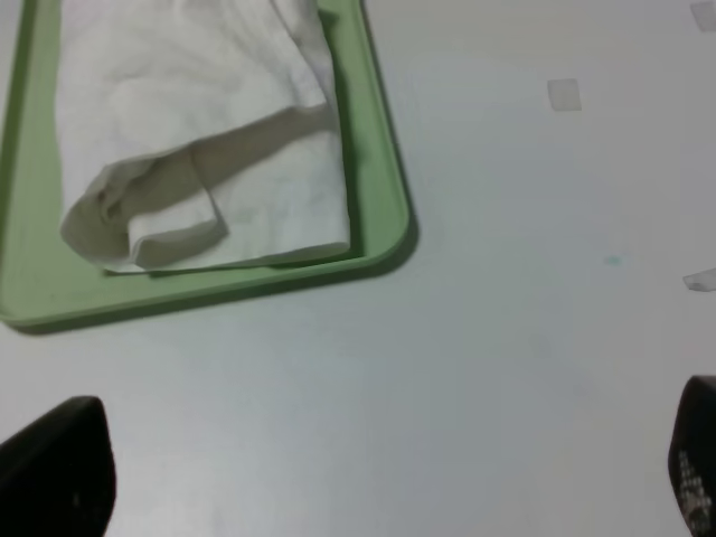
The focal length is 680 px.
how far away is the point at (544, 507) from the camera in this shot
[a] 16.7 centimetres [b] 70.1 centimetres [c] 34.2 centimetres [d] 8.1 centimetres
[c] 34.2 centimetres
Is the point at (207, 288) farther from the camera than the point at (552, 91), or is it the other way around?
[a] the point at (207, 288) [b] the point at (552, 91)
[b] the point at (552, 91)
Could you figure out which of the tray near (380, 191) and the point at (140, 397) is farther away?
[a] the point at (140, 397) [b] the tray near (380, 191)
[b] the tray near (380, 191)
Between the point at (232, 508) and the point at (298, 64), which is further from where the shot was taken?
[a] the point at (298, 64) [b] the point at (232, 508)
[a] the point at (298, 64)
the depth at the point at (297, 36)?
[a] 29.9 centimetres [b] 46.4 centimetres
[b] 46.4 centimetres
